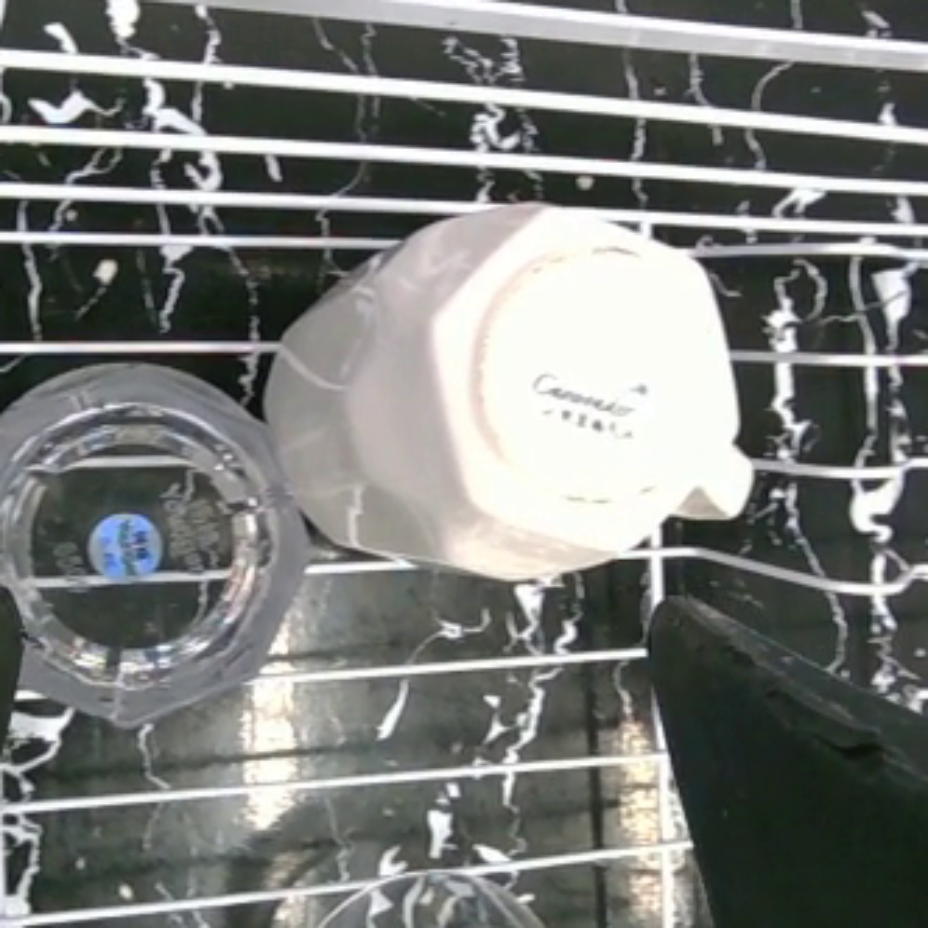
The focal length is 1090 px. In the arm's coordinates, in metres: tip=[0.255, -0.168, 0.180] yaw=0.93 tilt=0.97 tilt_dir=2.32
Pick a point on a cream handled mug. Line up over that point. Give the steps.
Cream handled mug: pixel (501, 401)
Where the gripper would land: (260, 604)
Gap right in the picture ≈ 0.037 m
Gap up in the picture ≈ 0.037 m
Picture right, in the arm's axes = (cos(yaw), sin(yaw)) = (cos(0.93), sin(0.93)) = (0.598, 0.802)
Picture up, in the arm's axes = (-sin(yaw), cos(yaw)) = (-0.802, 0.598)
Move = gap right × picture right + gap up × picture up = 0.037 × (0.598, 0.802) + 0.037 × (-0.802, 0.598) = (-0.008, 0.052) m
New position = tip + move = (0.255, -0.168) + (-0.008, 0.052) = (0.247, -0.116) m
Length of the move = √((-0.008)² + 0.052²) = 0.053 m
Lined up to begin with (within 0.02 m)? 0.053 ≥ 0.02, so no
